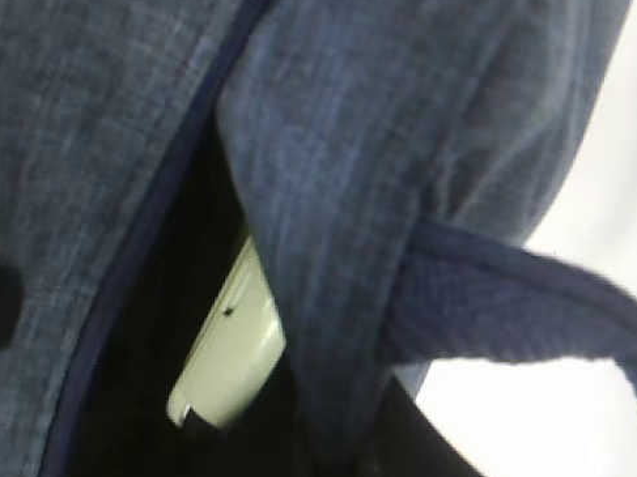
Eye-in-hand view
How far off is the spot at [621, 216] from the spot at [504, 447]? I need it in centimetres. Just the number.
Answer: 11.5
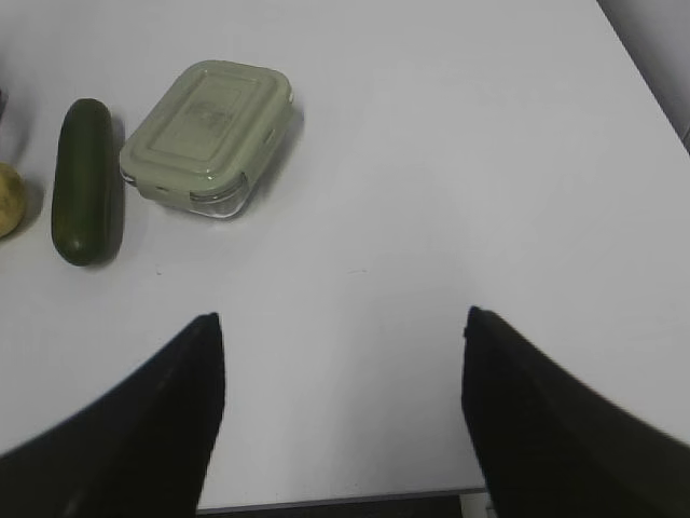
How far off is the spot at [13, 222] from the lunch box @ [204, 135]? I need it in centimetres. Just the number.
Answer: 17.0
